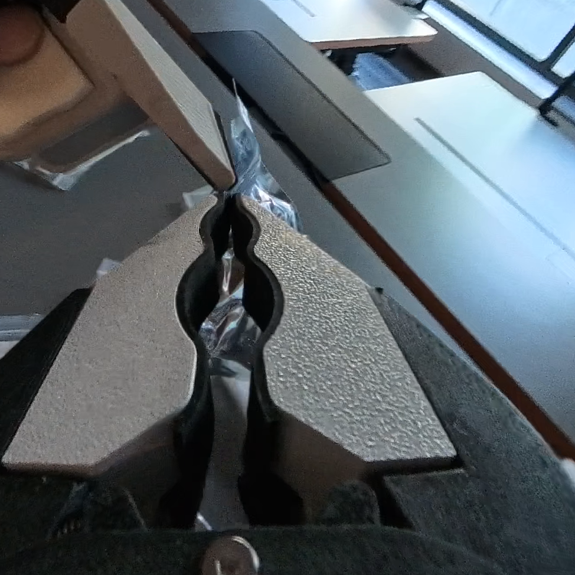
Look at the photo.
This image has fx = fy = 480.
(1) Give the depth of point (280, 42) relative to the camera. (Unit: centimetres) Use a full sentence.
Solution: The distance between the lens and point (280, 42) is 57.0cm.
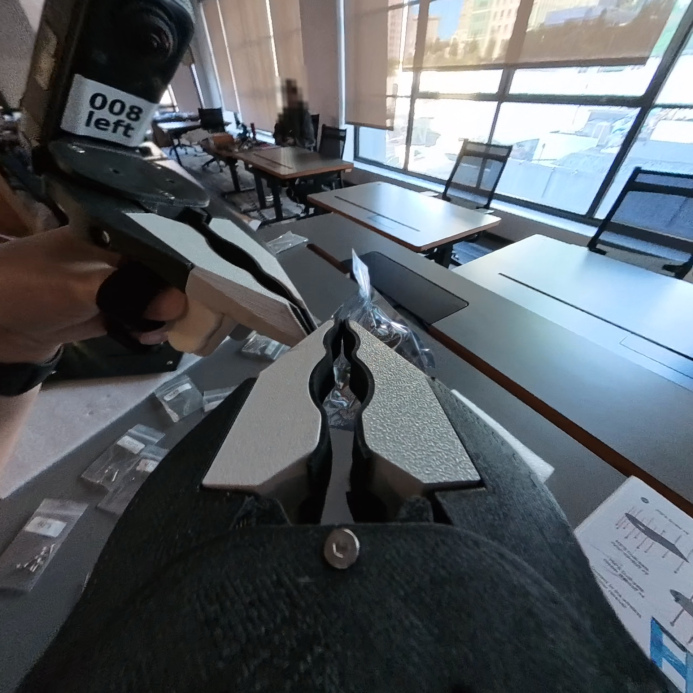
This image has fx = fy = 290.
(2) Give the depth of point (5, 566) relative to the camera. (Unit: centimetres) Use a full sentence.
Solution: The distance between the lens and point (5, 566) is 22.5cm.
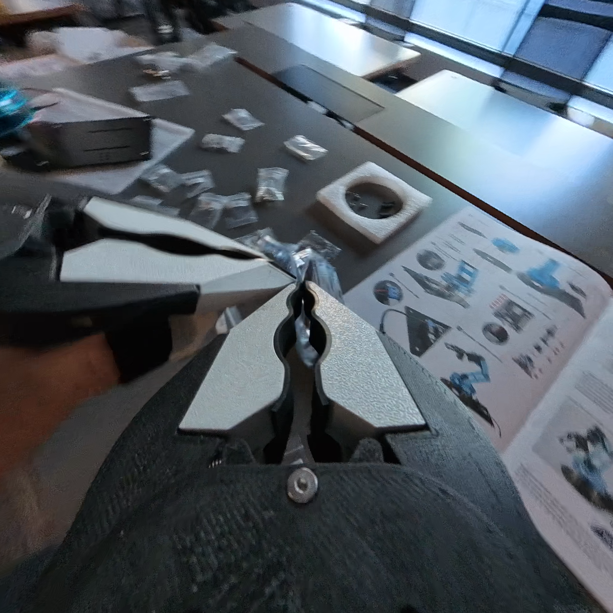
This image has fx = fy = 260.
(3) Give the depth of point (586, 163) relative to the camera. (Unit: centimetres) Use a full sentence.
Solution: The distance between the lens and point (586, 163) is 115.0cm.
